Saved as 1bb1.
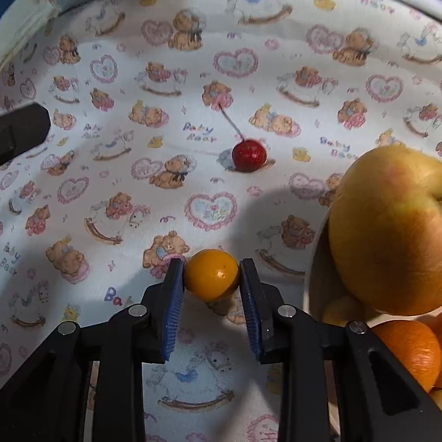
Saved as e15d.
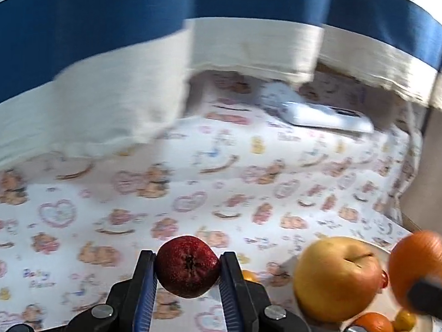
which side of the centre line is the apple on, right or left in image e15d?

Right.

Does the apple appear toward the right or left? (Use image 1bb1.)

Right.

